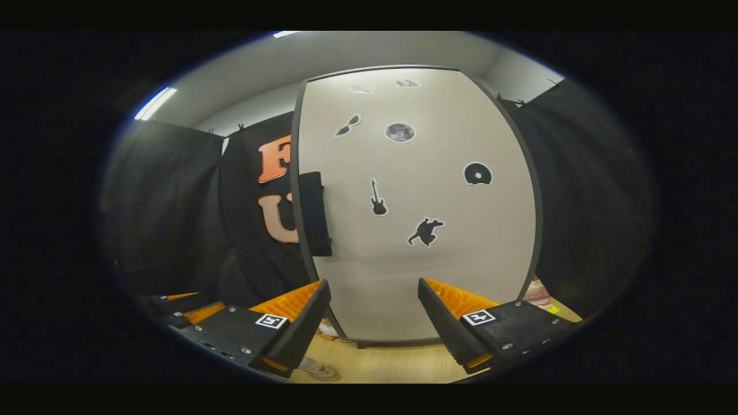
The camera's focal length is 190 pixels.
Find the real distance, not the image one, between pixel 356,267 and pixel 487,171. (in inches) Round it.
10 inches.
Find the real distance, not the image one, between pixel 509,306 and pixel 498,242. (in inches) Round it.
8 inches.
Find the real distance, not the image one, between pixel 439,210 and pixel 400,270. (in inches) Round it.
4 inches.
